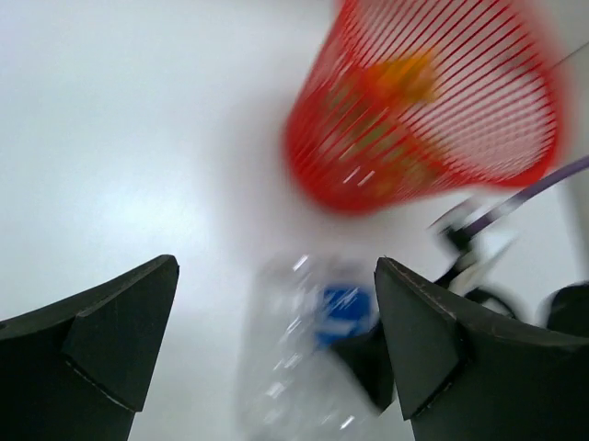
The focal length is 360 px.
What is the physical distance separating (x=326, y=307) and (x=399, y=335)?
28.5cm

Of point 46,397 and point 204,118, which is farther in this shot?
point 204,118

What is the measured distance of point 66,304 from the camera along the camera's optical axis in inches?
3.64

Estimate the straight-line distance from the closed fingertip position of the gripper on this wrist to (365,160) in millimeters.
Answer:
206

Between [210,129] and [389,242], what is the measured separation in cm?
28.0

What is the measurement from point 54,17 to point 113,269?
0.29 m

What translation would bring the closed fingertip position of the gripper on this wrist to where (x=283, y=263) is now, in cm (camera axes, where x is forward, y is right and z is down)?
(28.0, 0.1, 3.0)

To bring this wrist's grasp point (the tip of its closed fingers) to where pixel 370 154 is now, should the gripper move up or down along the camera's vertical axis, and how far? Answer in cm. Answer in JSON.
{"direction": "up", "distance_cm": 7.7}

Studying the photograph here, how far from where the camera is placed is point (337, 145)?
34.5 cm

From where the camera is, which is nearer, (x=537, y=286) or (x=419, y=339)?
(x=419, y=339)

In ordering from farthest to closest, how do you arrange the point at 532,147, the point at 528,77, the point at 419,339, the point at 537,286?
the point at 537,286 → the point at 528,77 → the point at 532,147 → the point at 419,339

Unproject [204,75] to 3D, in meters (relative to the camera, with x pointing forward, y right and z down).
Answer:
(0.454, -0.104, -0.187)

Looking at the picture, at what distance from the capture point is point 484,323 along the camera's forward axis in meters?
0.08

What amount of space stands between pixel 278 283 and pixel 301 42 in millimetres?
356

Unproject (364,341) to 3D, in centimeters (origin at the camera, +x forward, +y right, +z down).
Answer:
(32.1, 6.9, 10.5)

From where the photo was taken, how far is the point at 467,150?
16.79 inches

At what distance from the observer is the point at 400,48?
44.5 cm

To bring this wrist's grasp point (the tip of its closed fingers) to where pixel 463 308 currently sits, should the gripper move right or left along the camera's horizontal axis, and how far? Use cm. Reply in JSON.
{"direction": "right", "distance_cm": 4.9}

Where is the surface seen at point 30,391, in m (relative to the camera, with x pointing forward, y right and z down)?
(0.068, -0.049, 0.032)

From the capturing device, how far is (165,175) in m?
0.40

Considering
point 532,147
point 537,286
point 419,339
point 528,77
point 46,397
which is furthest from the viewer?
point 537,286

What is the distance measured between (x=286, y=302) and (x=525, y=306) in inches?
16.29

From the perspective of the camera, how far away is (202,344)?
371mm

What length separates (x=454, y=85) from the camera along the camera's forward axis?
0.44 meters

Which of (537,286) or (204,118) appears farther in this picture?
(537,286)

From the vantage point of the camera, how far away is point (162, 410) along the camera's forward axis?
0.34 meters
